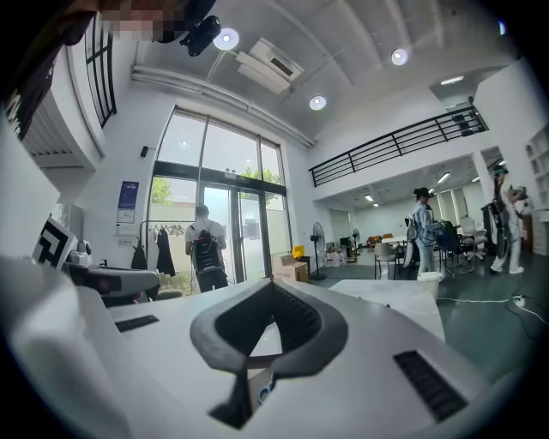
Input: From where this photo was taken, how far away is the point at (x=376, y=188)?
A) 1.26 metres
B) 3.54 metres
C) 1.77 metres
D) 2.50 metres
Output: B) 3.54 metres
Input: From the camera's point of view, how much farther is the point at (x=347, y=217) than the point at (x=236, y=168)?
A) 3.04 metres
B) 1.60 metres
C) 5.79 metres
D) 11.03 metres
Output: A) 3.04 metres
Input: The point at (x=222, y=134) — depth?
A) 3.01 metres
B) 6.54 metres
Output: A) 3.01 metres
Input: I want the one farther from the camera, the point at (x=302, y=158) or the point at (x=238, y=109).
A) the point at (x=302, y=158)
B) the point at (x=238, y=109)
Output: A) the point at (x=302, y=158)
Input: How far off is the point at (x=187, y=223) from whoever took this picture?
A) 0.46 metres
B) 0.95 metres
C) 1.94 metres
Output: C) 1.94 metres
